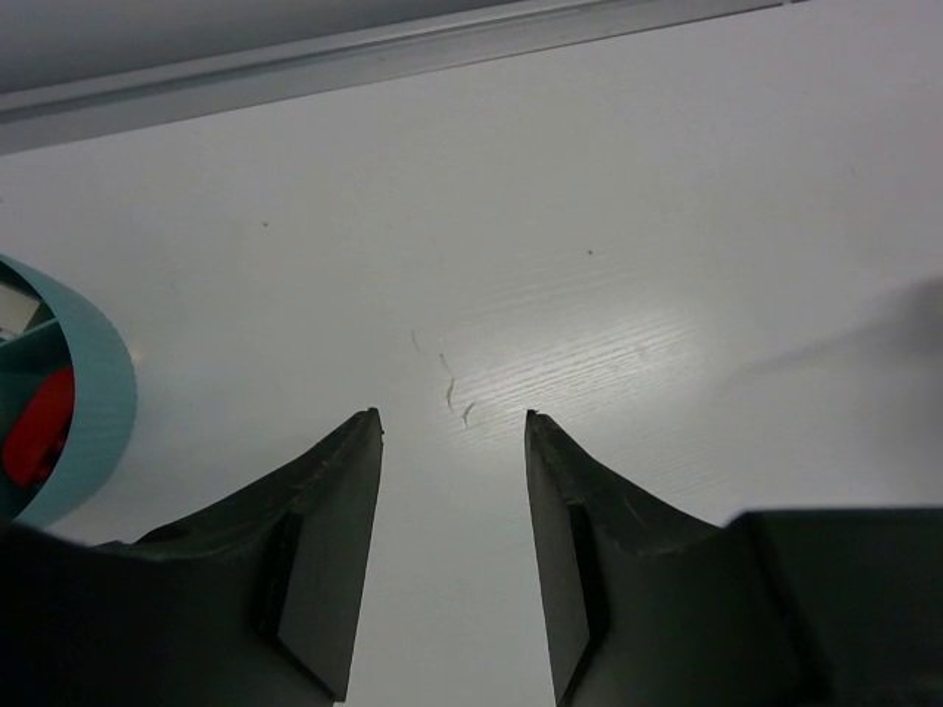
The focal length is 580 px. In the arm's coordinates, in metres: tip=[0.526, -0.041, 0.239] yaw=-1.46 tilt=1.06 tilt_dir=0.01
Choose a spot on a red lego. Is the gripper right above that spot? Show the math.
Red lego: at (37, 427)
Spot straight below the gripper: (409, 445)
Error right in the image ≈ -0.182 m
Error up in the image ≈ 0.008 m
Image right, in the arm's axes = (cos(yaw), sin(yaw)) = (cos(-1.46), sin(-1.46)) = (0.111, -0.994)
Image up, in the arm's axes = (-sin(yaw), cos(yaw)) = (0.994, 0.111)
Move = error right * image right + error up * image up = -0.182 * (0.111, -0.994) + 0.008 * (0.994, 0.111) = (-0.012, 0.182) m
Goal = tip + move = (0.526, -0.041) + (-0.012, 0.182) = (0.514, 0.141) m
Distance to move = sqrt((-0.012)^2 + 0.182^2) = 0.182 m
Lined up (within 0.02 m)? 0.182 >= 0.02, so no
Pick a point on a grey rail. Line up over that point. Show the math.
Grey rail: at (370, 61)
Spot straight below the gripper: (409, 445)
Error right in the image ≈ -0.030 m
Error up in the image ≈ 0.266 m
Image right, in the arm's axes = (cos(yaw), sin(yaw)) = (cos(-1.46), sin(-1.46)) = (0.111, -0.994)
Image up, in the arm's axes = (-sin(yaw), cos(yaw)) = (0.994, 0.111)
Move = error right * image right + error up * image up = -0.030 * (0.111, -0.994) + 0.266 * (0.994, 0.111) = (0.261, 0.059) m
Goal = tip + move = (0.526, -0.041) + (0.261, 0.059) = (0.787, 0.018) m
Distance to move = sqrt(0.261^2 + 0.059^2) = 0.268 m
Already lined up (within 0.02 m)? 0.268 >= 0.02, so no
